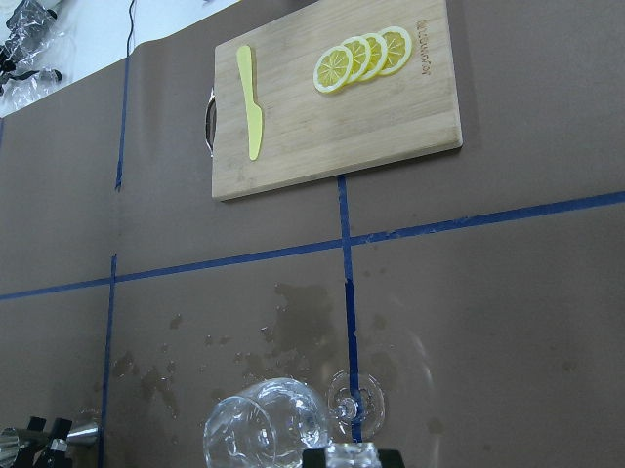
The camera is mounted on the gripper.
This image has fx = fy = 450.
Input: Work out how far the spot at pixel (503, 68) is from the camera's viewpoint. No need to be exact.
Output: around 19 in
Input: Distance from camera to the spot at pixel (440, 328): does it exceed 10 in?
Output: yes
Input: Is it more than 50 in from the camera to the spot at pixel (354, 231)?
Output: no
